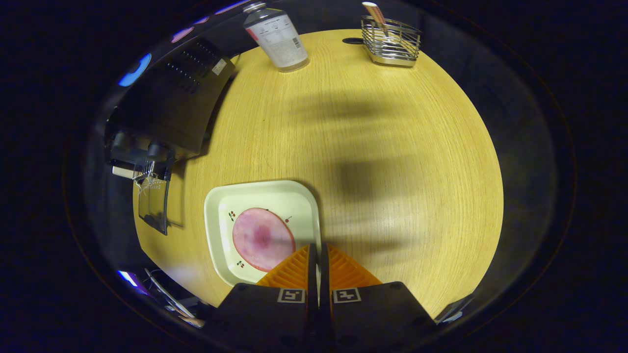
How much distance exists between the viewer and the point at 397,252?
0.131 m

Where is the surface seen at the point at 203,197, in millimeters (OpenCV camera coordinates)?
(-179, 26, 202)

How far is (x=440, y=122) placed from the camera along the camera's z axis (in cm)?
13.3

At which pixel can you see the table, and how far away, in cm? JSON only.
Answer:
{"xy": [392, 147], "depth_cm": 14.6}

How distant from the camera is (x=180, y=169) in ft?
0.761

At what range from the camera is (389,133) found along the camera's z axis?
0.486 feet

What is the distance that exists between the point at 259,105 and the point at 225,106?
0.090 meters

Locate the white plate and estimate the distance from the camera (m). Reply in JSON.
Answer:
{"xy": [221, 206], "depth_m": 0.185}

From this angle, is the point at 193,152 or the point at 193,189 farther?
the point at 193,189

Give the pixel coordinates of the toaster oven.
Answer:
[171, 103]

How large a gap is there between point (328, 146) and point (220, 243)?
202 millimetres

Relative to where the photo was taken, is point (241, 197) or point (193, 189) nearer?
point (241, 197)

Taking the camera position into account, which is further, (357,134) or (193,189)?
(193,189)

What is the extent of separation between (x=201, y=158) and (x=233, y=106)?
0.114 metres

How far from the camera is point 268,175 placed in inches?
6.92

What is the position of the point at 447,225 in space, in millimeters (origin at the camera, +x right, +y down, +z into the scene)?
(131, 50, 120)

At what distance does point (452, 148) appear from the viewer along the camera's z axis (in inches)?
5.00

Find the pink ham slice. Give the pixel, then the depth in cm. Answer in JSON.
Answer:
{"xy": [260, 238], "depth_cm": 16.4}

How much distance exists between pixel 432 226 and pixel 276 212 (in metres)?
0.164

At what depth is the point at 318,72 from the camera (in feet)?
0.601

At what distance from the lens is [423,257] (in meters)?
0.122
